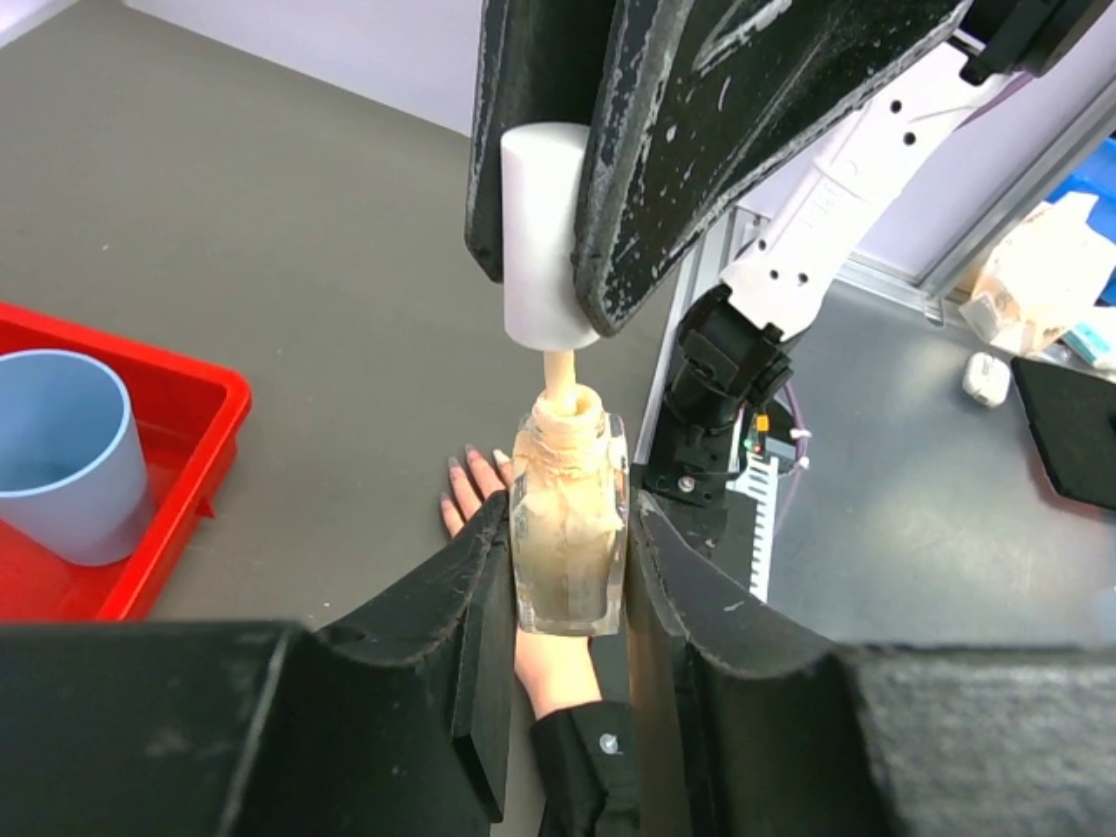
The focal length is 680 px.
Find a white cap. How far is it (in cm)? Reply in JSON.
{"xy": [541, 156], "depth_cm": 8.9}
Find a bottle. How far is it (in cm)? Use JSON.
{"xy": [571, 454], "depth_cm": 11.2}
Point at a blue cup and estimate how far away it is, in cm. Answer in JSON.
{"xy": [75, 492], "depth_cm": 33.9}
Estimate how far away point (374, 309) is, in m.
0.596
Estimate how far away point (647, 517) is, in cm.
12.4
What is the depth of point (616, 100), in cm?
8.3
